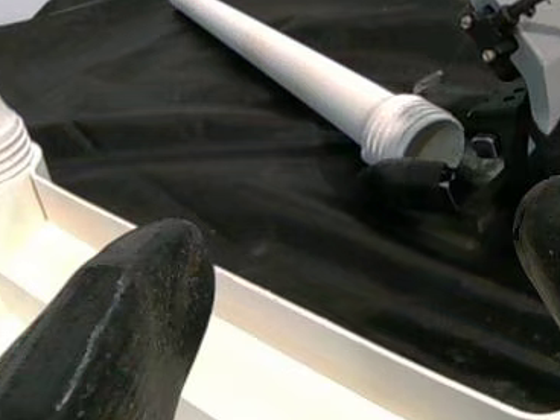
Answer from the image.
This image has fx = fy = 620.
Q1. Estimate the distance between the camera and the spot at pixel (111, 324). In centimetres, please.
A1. 7.0 cm

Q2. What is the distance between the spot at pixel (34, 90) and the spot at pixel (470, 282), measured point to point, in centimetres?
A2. 31.7 cm

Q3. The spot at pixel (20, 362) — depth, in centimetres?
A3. 6.6 cm

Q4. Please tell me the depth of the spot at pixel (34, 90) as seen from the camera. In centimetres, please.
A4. 42.3 cm

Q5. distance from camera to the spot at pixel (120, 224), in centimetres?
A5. 27.7 cm

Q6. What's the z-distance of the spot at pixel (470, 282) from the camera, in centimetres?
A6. 26.1 cm

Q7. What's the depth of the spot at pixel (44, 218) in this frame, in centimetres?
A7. 29.9 cm

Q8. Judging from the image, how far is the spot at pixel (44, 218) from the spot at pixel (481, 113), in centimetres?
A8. 21.3 cm

